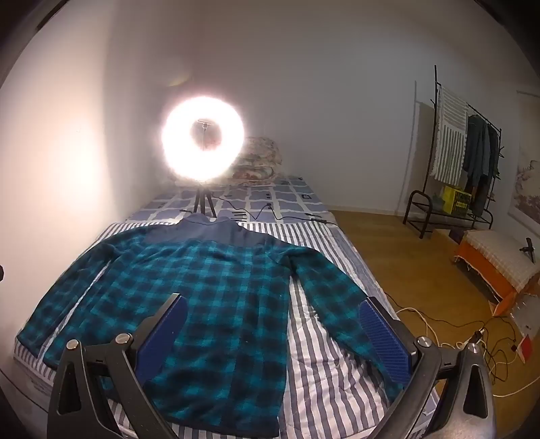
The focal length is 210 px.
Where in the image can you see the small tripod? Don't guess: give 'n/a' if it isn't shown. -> 200,201
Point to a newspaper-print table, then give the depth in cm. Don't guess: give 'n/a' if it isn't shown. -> n/a
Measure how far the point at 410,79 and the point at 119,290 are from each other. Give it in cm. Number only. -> 273.1
